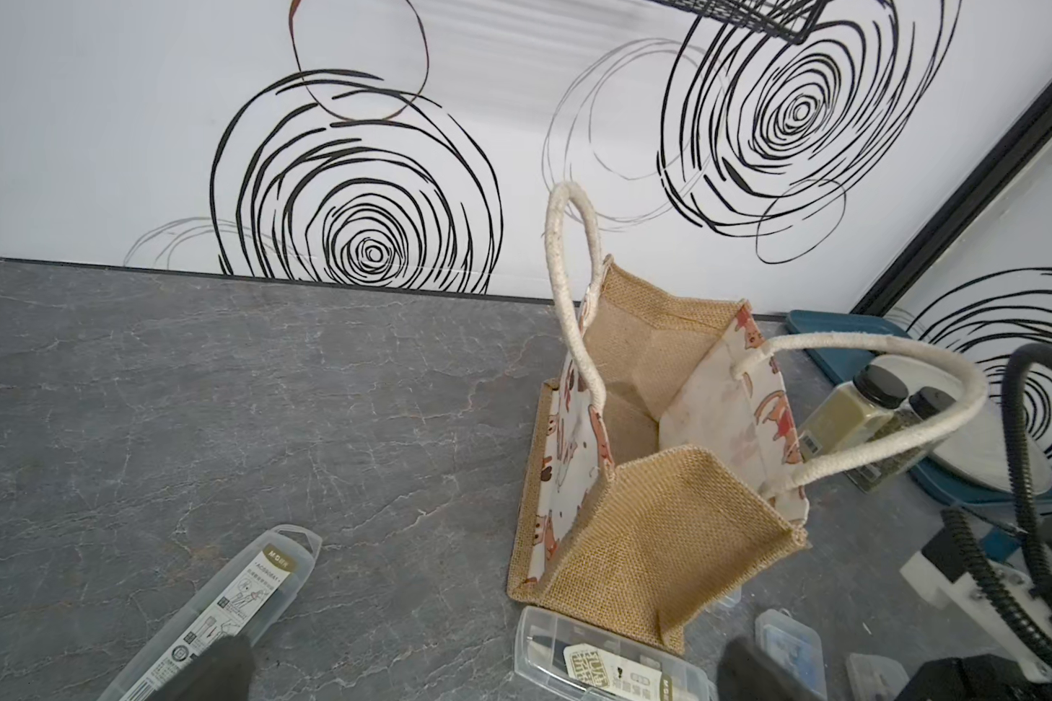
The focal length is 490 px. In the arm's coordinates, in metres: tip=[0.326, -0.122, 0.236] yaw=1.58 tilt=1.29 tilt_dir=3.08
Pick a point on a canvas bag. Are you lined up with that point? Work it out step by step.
Canvas bag: pixel (658, 481)
Spot straight below the gripper: below the picture
Offset right in the picture ≈ 0.129 m
Offset up in the picture ≈ 0.133 m
Picture right, in the arm's axes = (cos(yaw), sin(yaw)) = (cos(1.58), sin(1.58)) = (-0.009, 1.000)
Picture up, in the arm's axes = (-sin(yaw), cos(yaw)) = (-1.000, -0.009)
Move = offset right × picture right + offset up × picture up = 0.129 × (-0.009, 1.000) + 0.133 × (-1.000, -0.009) = (-0.134, 0.128) m
Goal = tip + move = (0.326, -0.122) + (-0.134, 0.128) = (0.192, 0.006) m
Length of the move = √((-0.134)² + 0.128²) = 0.185 m
Lined up (within 0.02 m)? 0.185 ≥ 0.02, so no
